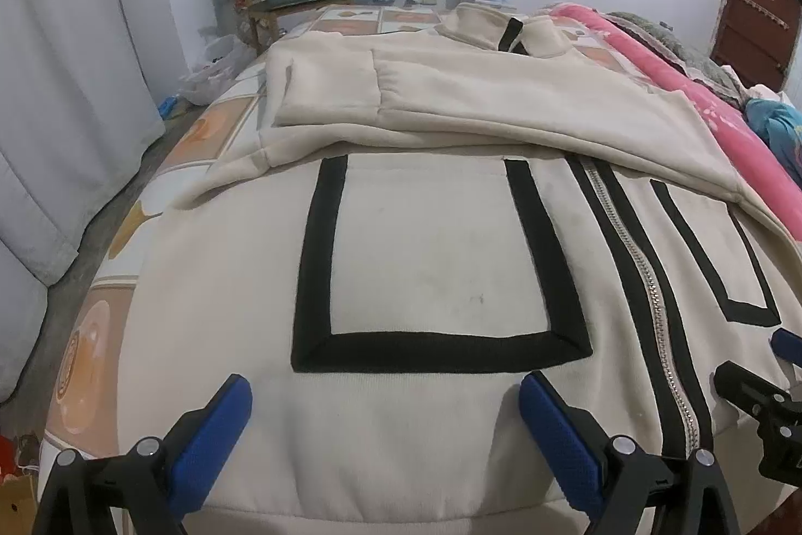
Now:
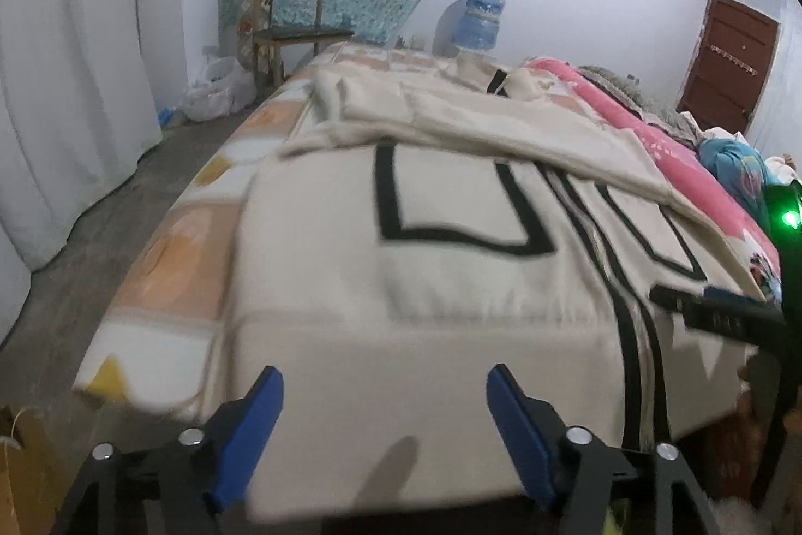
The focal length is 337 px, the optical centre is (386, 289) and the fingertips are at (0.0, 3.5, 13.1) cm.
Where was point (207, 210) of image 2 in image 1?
[107, 302]
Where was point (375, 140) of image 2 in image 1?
[325, 150]
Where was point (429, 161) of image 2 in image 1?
[402, 176]
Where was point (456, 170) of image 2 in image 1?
[445, 186]
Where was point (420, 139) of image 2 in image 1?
[391, 139]
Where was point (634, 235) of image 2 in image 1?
[704, 269]
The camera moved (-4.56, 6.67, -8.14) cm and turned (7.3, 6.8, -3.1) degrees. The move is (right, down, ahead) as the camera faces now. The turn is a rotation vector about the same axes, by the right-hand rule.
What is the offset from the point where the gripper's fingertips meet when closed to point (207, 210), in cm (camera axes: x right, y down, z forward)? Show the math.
In image 1: (107, 302)
Lens distortion: too large to triangulate
Depth by eye ≈ 19.6 cm
Right of the camera ≈ -11.9 cm
Down from the camera ≈ -5.2 cm
From the fingertips = (right, down, depth) - fingertips = (-11.9, -5.2, 19.6) - (0.0, 3.5, 13.1) = (-11.9, -8.7, 6.5) cm
Between the fingers? no
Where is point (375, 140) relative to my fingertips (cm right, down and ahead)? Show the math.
In image 1: (325, 150)
Lens distortion: small
Without the rotation = (325, 150) rotated by (-7.3, -6.8, 3.1) degrees = (293, 191)
Disparity in x = 293 - 375 = -82 px
Pixels from centre = 293 - 386 = -93 px
Depth = (focal length × move right - pixels from centre × move ahead) / disparity = (337 × (-4.56) - (-93) × (-8.14)) / (-82) = (-1536.72 - 757.02) / (-82) = -2293.74 / (-82) = 28.0 cm
Right of the camera ≈ -1.0 cm
Down from the camera ≈ -13.2 cm
From the fingertips = (right, down, depth) - fingertips = (-1.0, -13.2, 28.0) - (0.0, 3.5, 13.1) = (-1.0, -16.7, 14.9) cm
Between the fingers? no
